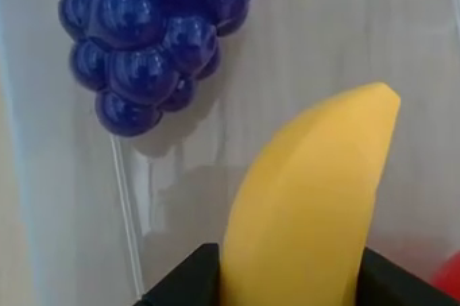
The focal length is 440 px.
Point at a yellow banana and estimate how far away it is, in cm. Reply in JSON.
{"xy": [301, 208], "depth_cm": 8.2}
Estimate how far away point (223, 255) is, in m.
0.090
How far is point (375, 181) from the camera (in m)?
0.088
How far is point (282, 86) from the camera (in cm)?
13.9
